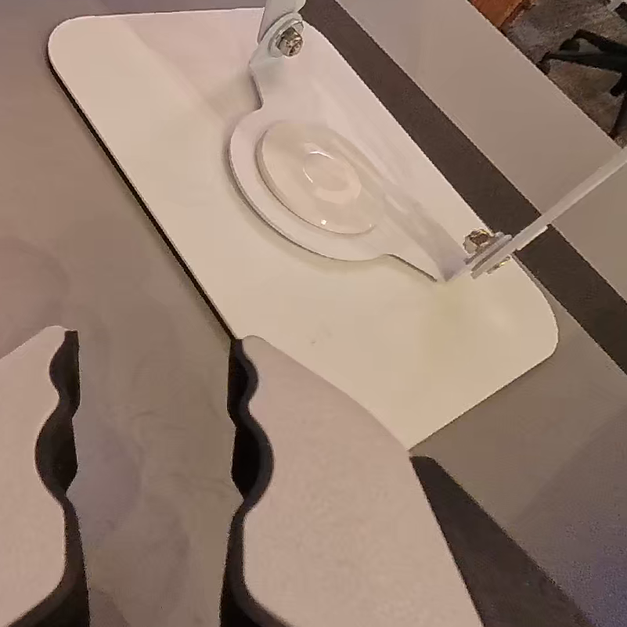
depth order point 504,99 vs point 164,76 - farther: Point 504,99.
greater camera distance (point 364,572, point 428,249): Point 428,249.
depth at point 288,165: 277 mm.
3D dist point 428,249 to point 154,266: 129 mm.
